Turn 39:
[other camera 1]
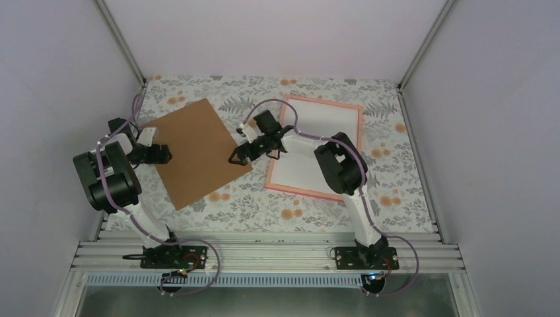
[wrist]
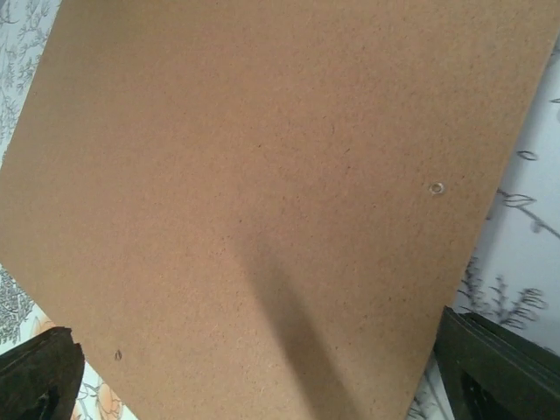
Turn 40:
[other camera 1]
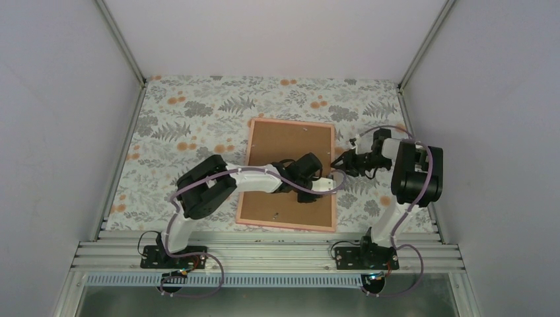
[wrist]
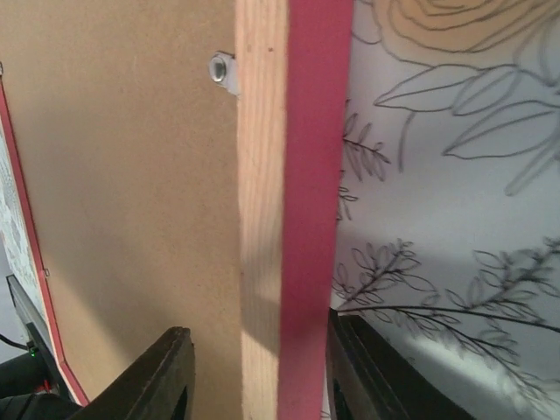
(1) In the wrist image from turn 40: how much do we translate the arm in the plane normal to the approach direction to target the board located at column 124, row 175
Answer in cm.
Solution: 5.8 to the left, 1.8 up
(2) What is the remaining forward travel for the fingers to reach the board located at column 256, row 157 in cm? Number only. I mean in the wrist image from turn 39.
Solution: 7.0
